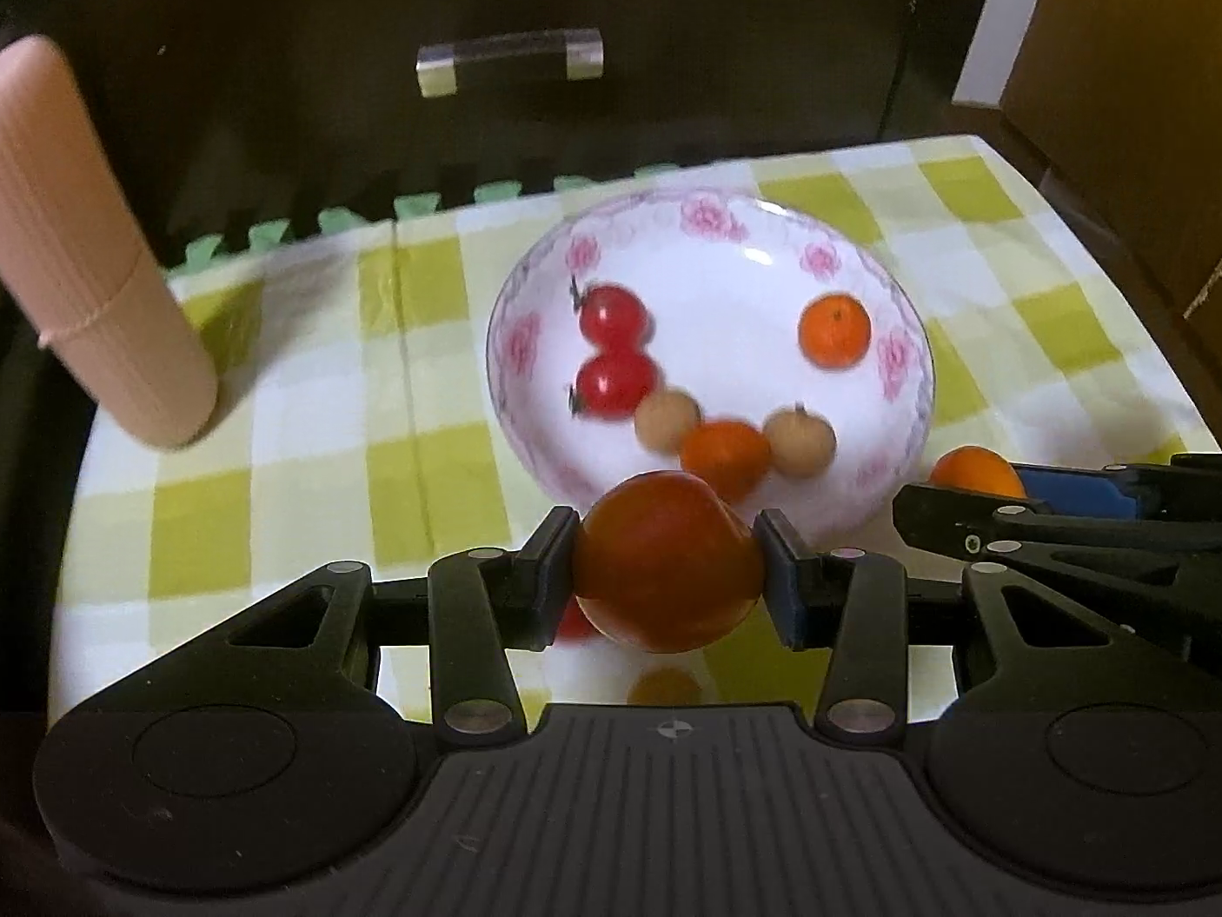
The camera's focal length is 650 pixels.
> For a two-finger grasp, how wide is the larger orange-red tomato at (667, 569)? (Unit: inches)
1.5 inches.
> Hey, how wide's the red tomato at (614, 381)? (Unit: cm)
3.3 centimetres.
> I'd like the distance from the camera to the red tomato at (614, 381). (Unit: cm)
24.9 centimetres.
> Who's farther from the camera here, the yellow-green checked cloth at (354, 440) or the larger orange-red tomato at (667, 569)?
The yellow-green checked cloth.
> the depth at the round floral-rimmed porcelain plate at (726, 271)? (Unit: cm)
30.9 centimetres.
